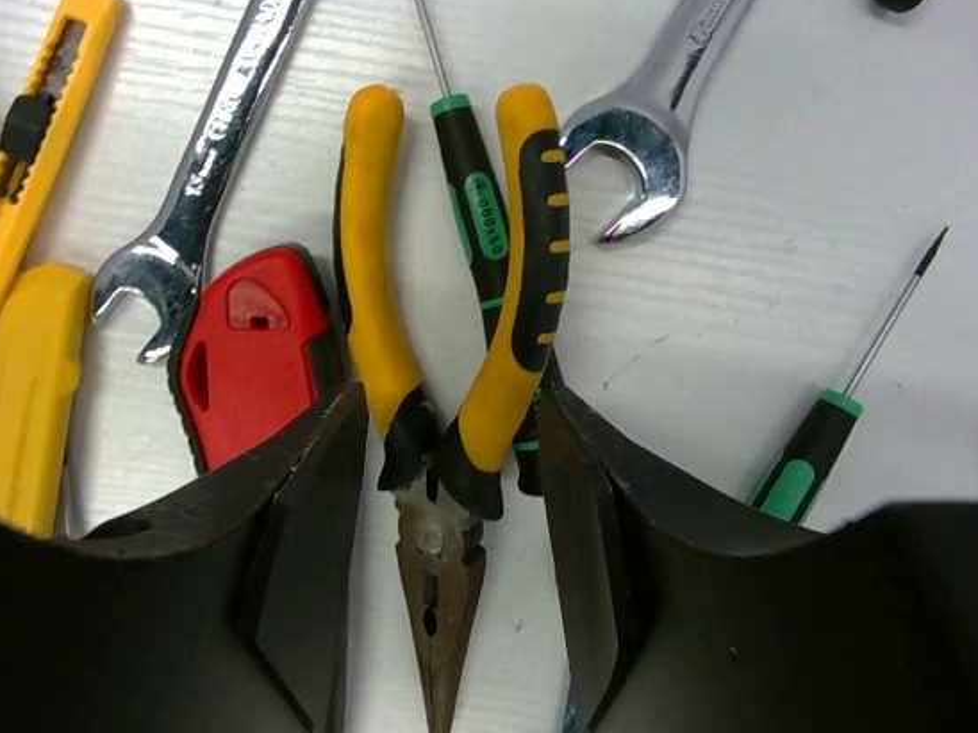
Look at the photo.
Does nudging the pliers located at <441, 475> on its left side, as the camera sees it, move it farther or closer, relative to the screwdriver located at <786, 496>? closer
Would packing the screwdriver located at <786, 496> away shrink the tally of items right of the gripper in the camera's view? yes
